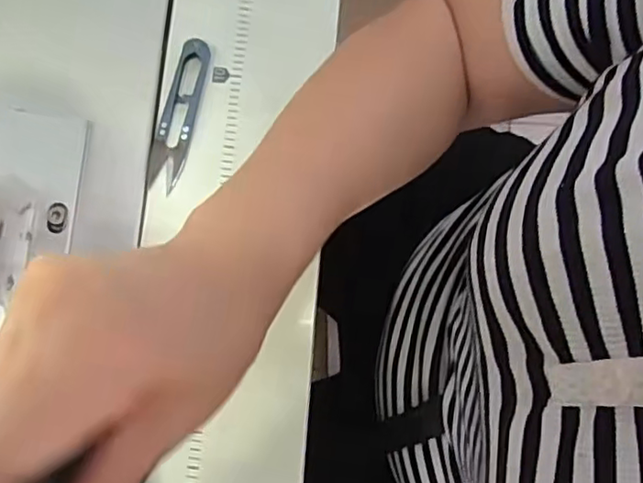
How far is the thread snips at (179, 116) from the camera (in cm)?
39.4
